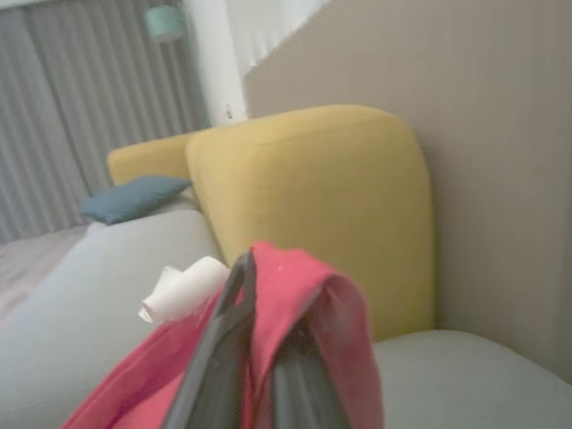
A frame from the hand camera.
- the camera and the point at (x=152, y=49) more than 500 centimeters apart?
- No
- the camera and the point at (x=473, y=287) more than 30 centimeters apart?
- Yes
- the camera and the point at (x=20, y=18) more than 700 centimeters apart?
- No
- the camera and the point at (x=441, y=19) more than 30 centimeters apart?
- Yes
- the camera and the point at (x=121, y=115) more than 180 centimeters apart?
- Yes
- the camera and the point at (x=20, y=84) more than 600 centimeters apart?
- No
